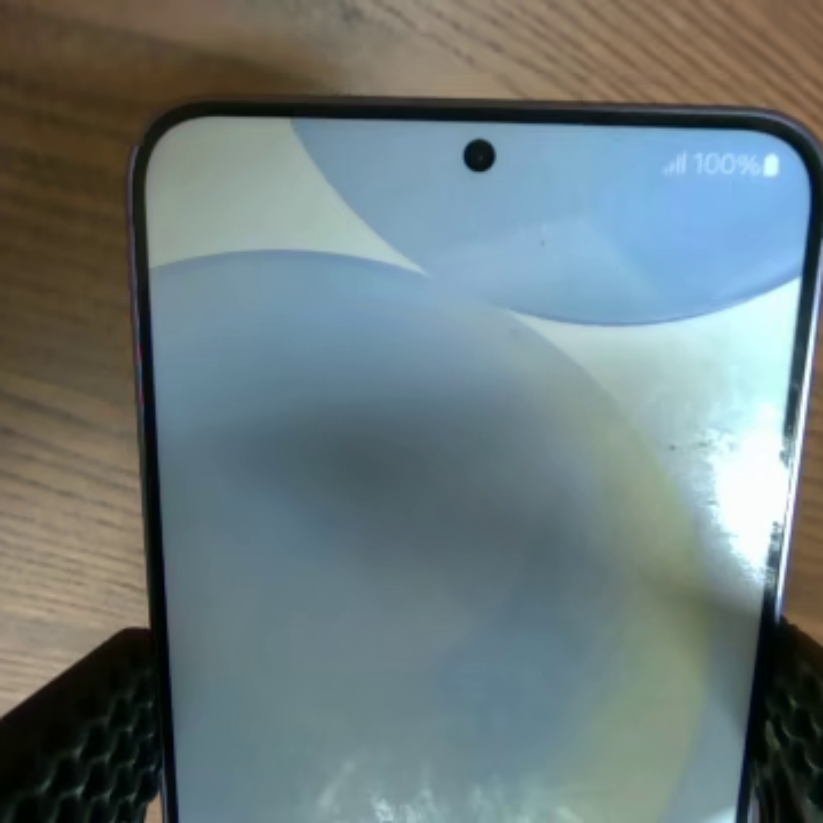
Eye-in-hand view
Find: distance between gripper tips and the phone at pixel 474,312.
1.8 inches
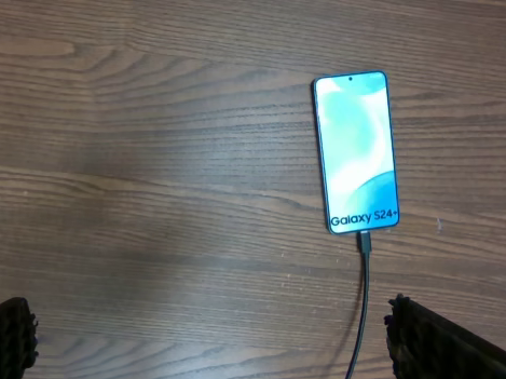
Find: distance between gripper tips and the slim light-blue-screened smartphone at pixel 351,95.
12.5 inches
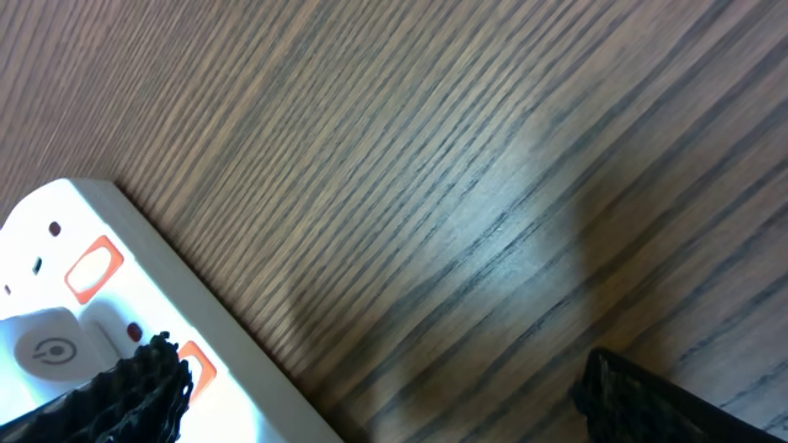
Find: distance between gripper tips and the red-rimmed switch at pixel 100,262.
4.4 inches
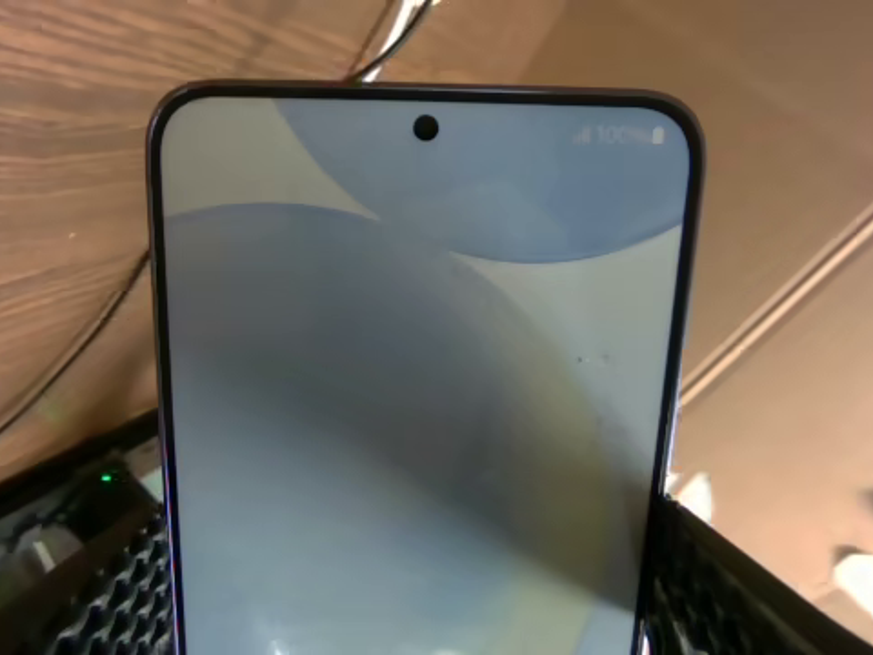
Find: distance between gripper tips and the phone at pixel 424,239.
1.9 inches
